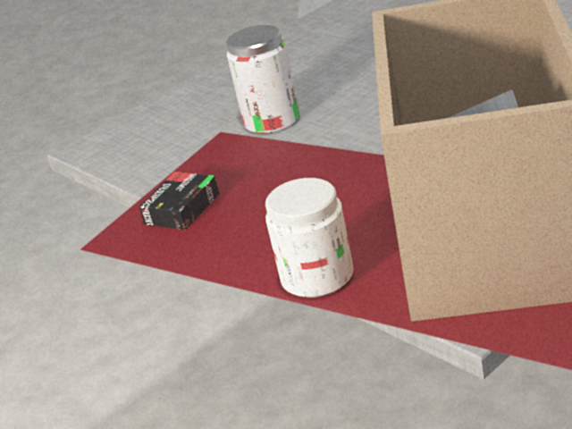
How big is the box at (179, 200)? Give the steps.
Physical span ~ 9.3 cm
Opposite edges: (155, 225), (204, 175)
Span in pixels = sqrt((204 - 155)**2 + (225 - 175)**2) = 70 px
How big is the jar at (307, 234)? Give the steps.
Physical span ~ 12.8 cm
Opposite edges: (297, 180), (320, 296)
Span in pixels = sqrt((320 - 297)**2 + (296 - 180)**2) = 118 px
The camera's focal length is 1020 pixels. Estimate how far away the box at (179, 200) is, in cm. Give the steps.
Distance from the camera = focal length * physical span / span in pixels = 1020 * 9.3 / 70 = 135.5 cm
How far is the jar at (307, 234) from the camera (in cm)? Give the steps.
Distance from the camera = focal length * physical span / span in pixels = 1020 * 12.8 / 118 = 110.6 cm
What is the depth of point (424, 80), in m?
1.22
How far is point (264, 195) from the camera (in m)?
1.32
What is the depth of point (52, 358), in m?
2.40
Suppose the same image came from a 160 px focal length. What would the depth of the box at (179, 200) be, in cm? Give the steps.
Distance from the camera = focal length * physical span / span in pixels = 160 * 9.3 / 70 = 21.3 cm
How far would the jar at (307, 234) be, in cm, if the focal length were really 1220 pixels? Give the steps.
Distance from the camera = focal length * physical span / span in pixels = 1220 * 12.8 / 118 = 132.3 cm
